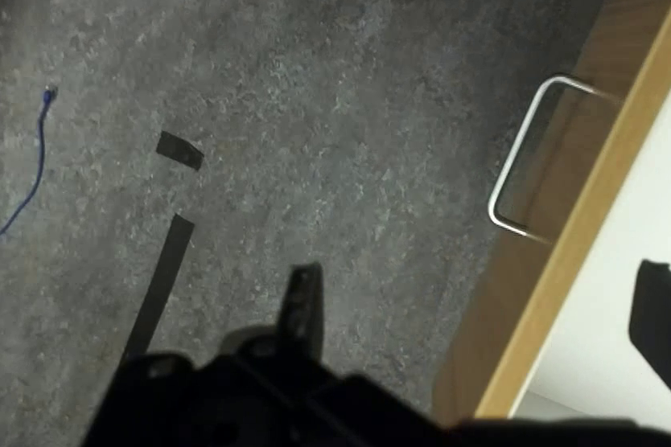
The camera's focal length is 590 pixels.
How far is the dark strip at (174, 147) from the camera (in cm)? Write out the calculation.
Physical size: about 9.8 cm
Opposite edges: (159, 141), (202, 160)
Size in the image = sqrt((202 - 159)^2 + (160 - 141)^2) = 47 px
Depth = focal length * physical size / size in the image = 590 * 9.8 / 47 = 123.0 cm
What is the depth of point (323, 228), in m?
1.21
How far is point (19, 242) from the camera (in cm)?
130.8
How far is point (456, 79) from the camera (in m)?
1.11
